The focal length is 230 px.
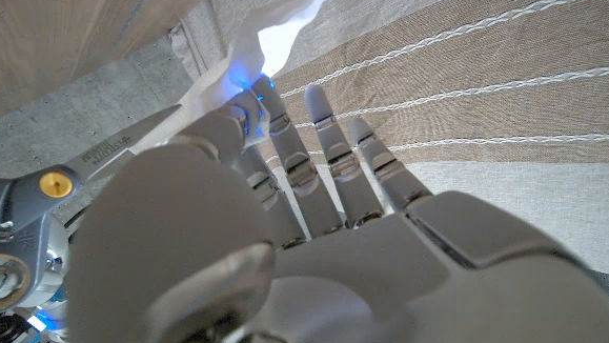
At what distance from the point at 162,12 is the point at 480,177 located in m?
0.833

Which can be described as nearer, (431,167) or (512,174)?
(512,174)

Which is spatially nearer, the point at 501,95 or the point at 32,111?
the point at 501,95

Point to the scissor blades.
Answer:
(126,143)

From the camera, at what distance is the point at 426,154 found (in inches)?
23.34

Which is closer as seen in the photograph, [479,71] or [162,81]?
[479,71]

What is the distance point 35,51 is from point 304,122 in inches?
23.23

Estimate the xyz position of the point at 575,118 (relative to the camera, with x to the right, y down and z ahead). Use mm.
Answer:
(451, -81, 399)

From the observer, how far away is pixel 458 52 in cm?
42.8

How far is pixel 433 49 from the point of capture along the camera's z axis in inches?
17.56

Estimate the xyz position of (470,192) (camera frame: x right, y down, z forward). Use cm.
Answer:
(41.6, 4.7, 59.5)

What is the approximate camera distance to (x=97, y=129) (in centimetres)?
74.2

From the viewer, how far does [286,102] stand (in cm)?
75.4

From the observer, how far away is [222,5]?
65.0cm

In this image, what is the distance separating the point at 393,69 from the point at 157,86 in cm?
83.1

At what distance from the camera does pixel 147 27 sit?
0.603m

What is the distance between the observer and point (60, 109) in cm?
67.8

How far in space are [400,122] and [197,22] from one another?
0.691 metres
